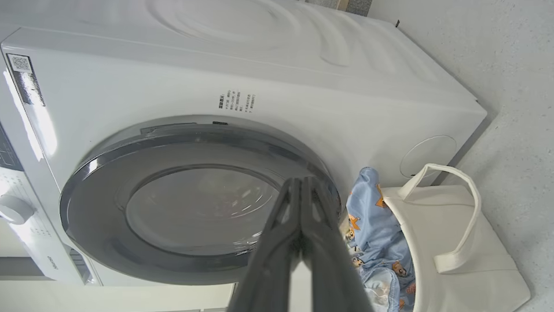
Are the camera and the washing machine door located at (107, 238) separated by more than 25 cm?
yes
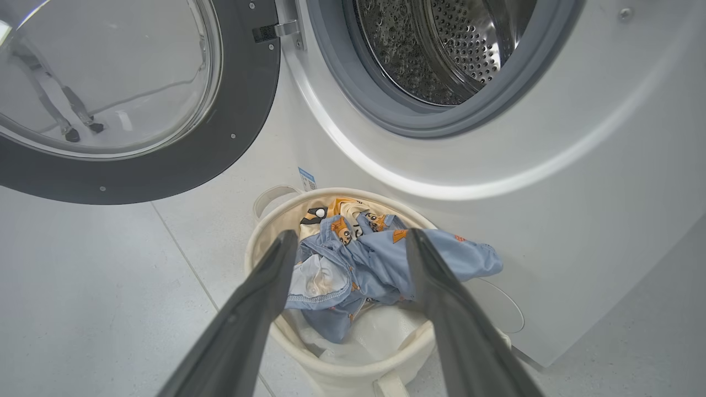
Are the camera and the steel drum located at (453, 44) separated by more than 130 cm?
no
